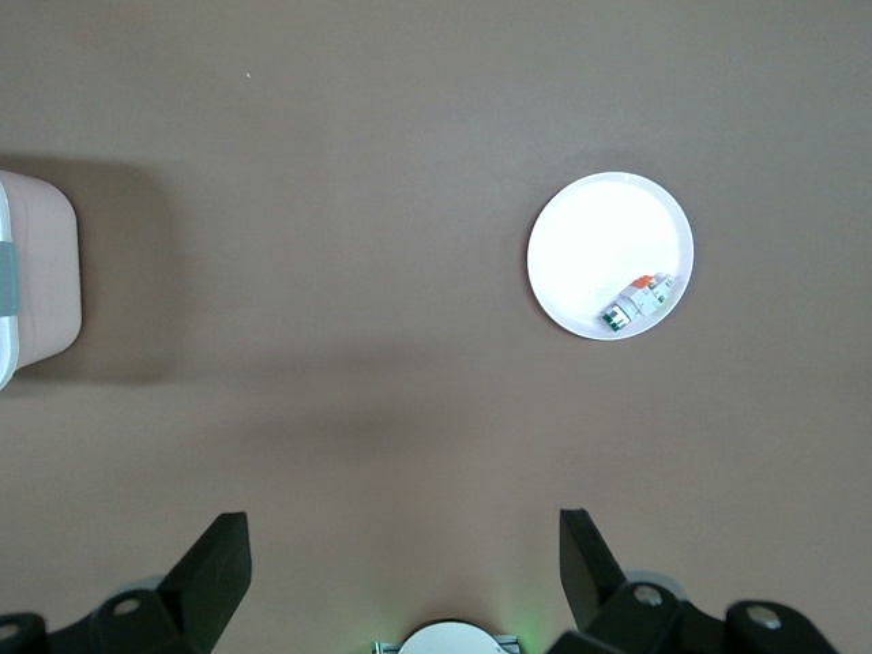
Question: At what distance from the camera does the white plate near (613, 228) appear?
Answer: About 58.8 centimeters.

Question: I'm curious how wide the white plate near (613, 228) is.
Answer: About 18.3 centimeters.

